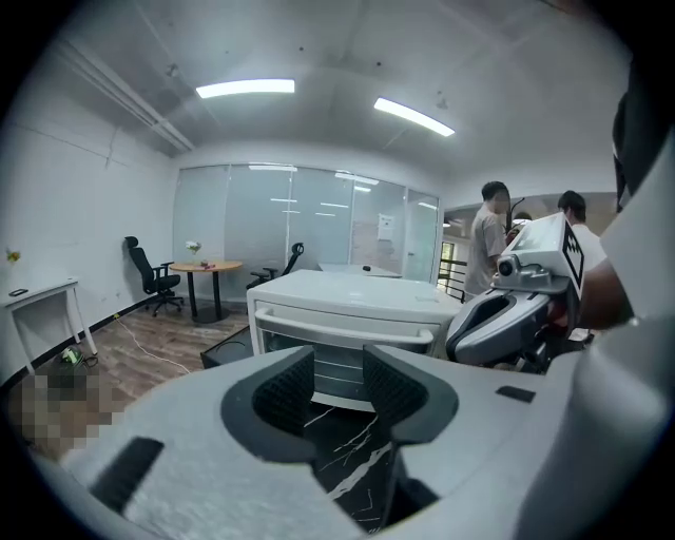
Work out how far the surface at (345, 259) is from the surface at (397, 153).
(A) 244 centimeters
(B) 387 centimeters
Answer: A
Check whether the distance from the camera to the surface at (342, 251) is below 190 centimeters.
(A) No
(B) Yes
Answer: A
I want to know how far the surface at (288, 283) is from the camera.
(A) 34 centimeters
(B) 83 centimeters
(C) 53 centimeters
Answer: A
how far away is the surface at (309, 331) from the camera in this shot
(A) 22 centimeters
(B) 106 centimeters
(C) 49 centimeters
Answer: A
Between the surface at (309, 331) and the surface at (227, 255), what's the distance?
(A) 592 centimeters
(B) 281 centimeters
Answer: B
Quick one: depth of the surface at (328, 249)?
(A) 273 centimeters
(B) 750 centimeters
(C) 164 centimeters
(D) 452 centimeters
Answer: A
